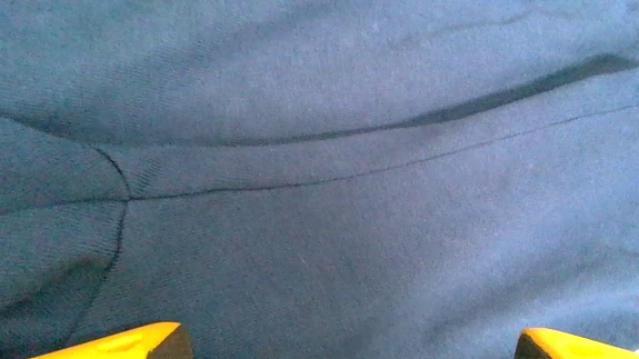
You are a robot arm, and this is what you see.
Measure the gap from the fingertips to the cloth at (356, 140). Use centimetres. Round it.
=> Something like 6 centimeters.
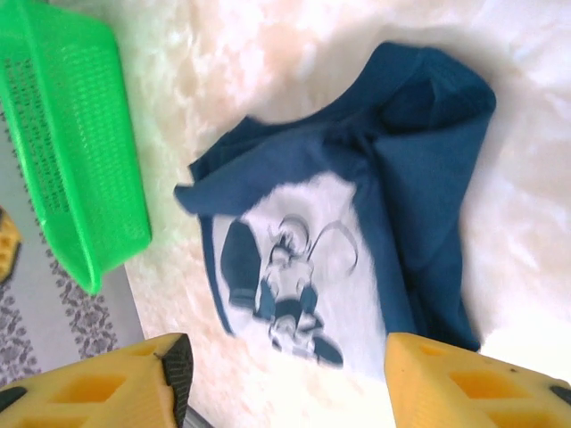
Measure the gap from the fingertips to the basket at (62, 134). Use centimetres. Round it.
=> Something like 38 centimeters.
